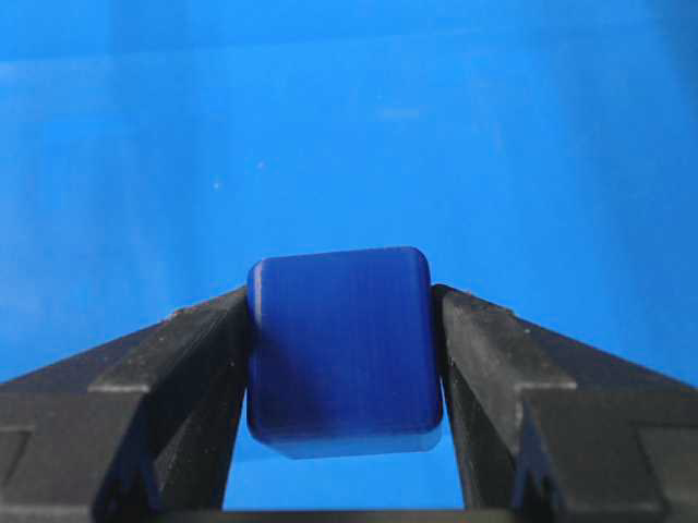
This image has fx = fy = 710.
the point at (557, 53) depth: 20 inches.
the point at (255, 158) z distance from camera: 19 inches.
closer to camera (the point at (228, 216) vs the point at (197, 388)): The point at (197, 388).
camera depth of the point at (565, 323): 18 inches.
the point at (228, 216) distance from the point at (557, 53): 10 inches.
